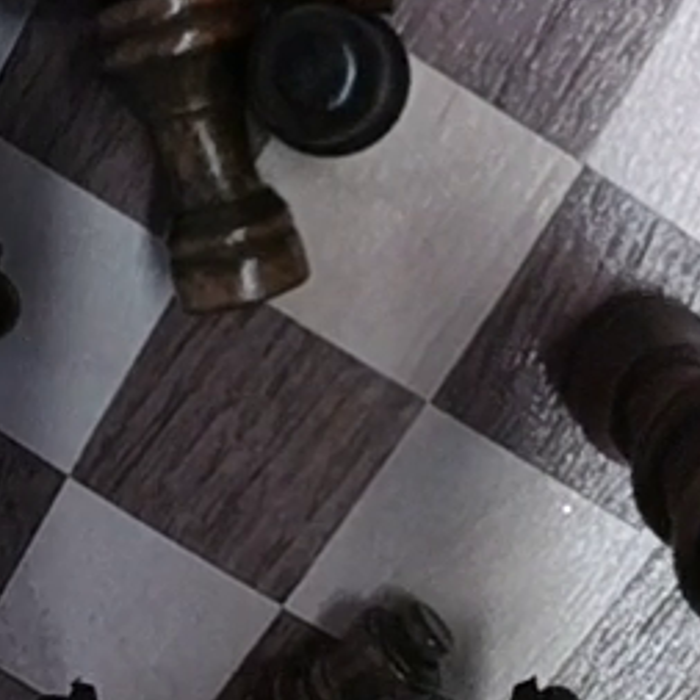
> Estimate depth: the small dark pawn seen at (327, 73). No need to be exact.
I'd estimate 8 cm.
